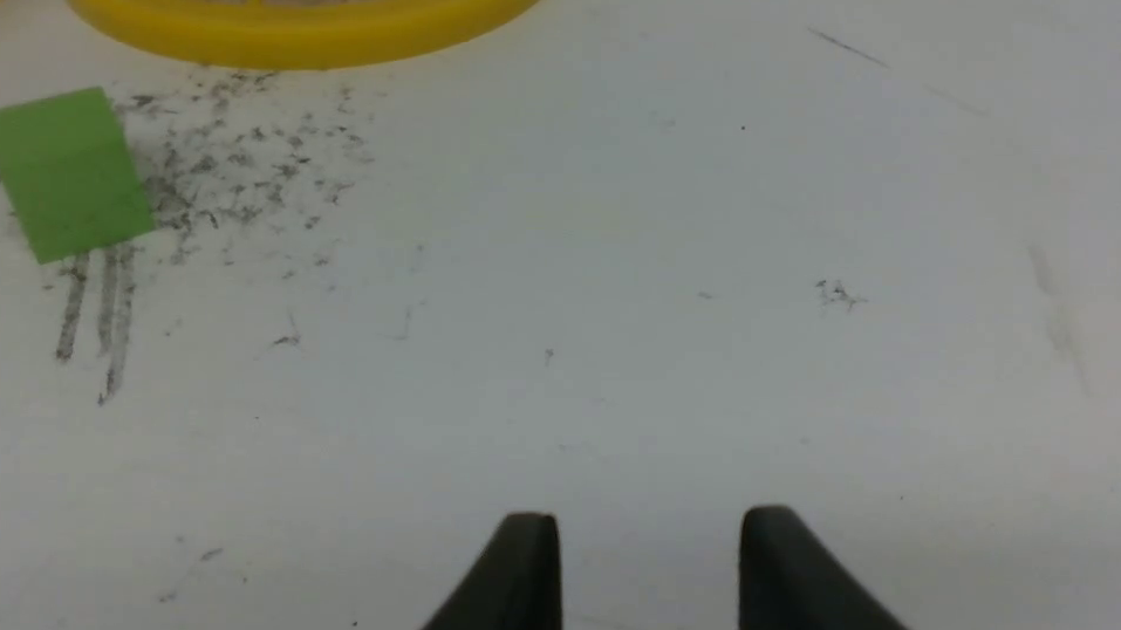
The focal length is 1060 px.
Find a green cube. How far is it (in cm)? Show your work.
Location: (59, 146)
Edge pixels: (41, 99), (95, 247)
Size in pixels = √((95 - 41)² + (247 - 99)²) = 158 px
Real size ≈ 4.6 cm
Depth = focal length · real size / size in pixels = 1060 · 4.6 / 158 = 30.9 cm
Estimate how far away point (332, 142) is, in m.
0.379
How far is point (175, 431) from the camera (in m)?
0.280
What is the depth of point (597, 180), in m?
0.370
